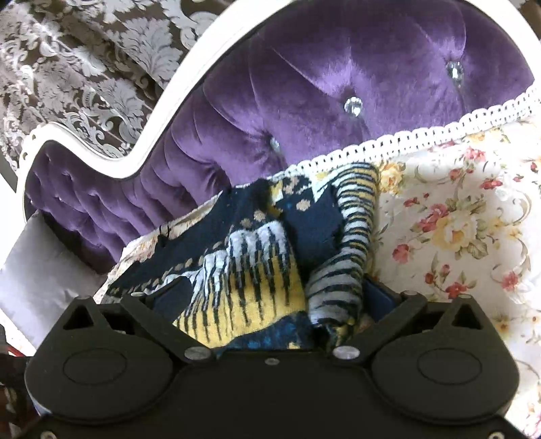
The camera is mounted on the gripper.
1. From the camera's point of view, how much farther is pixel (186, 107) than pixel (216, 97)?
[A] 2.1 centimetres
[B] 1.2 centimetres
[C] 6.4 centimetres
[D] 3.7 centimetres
[D] 3.7 centimetres
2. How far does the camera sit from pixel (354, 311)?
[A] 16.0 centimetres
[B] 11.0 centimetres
[B] 11.0 centimetres
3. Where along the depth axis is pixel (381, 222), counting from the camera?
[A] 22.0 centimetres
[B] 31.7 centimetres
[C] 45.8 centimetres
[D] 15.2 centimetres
[D] 15.2 centimetres
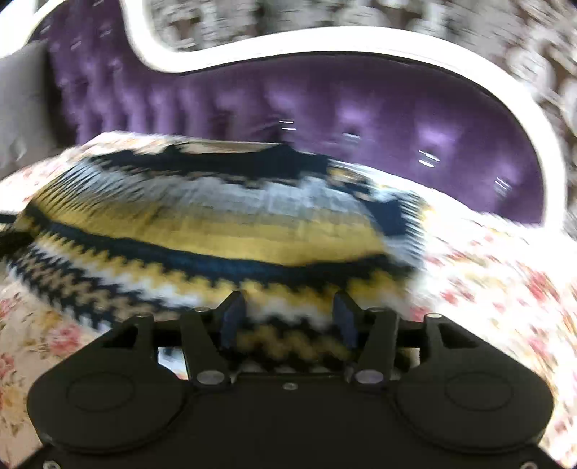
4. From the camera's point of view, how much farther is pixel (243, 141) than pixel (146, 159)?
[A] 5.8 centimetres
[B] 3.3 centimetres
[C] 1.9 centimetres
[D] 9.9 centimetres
[A] 5.8 centimetres
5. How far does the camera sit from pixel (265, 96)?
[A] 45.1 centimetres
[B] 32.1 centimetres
[B] 32.1 centimetres
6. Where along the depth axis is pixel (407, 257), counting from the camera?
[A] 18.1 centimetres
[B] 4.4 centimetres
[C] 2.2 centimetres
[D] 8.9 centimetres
[A] 18.1 centimetres
